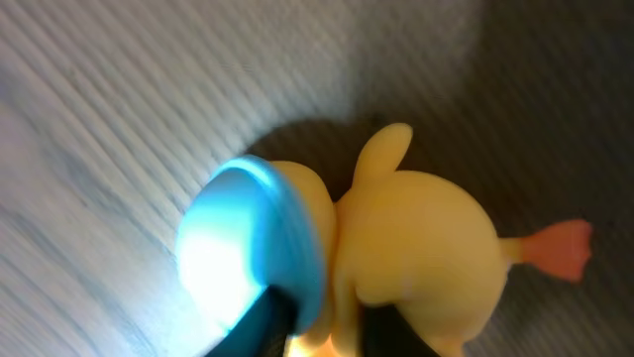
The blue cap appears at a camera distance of 8 centimetres.
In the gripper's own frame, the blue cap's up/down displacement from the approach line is 2 centimetres up.
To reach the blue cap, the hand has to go left.
